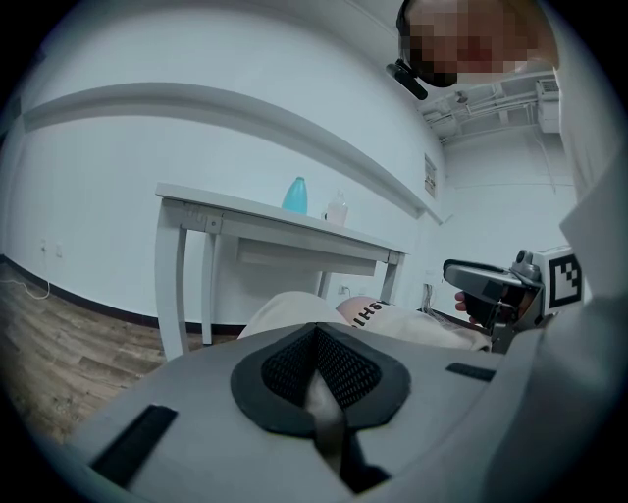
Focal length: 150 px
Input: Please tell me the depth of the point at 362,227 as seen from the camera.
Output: Roughly 124.8 centimetres.
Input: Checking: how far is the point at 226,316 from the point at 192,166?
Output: About 93.1 centimetres.
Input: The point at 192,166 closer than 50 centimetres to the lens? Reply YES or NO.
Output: NO
